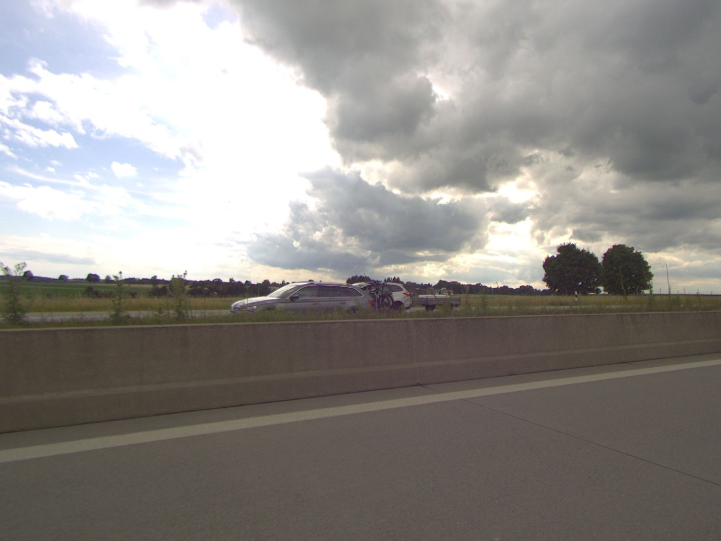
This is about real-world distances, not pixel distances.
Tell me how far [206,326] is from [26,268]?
2721mm

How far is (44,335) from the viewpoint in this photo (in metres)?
4.73

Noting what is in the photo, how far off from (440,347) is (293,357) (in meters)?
2.36

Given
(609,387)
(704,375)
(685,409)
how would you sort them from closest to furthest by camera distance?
(685,409)
(609,387)
(704,375)

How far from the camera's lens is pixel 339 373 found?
20.8 ft

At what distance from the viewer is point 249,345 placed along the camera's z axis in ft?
19.1

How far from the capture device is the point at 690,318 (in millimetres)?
11110

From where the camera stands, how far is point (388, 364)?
266 inches

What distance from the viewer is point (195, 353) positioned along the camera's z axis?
5.47m

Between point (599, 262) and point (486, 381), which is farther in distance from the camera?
point (599, 262)

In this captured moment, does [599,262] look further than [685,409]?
Yes

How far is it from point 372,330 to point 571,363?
4.07 metres

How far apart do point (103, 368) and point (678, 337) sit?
11217mm

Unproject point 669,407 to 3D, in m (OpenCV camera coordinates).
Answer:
(3.71, 1.58, 5.82)

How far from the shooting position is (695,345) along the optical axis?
11.0 metres

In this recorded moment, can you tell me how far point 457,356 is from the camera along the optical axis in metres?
7.42

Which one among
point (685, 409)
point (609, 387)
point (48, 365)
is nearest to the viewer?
point (48, 365)

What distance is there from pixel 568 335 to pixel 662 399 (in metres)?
2.74

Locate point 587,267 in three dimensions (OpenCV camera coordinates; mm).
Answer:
(26304, -322, 56449)

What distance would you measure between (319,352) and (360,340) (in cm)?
64

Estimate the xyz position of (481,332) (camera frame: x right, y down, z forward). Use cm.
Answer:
(194, 95, 773)

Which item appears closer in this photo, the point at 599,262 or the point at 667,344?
the point at 667,344

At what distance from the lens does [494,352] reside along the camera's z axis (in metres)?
7.83
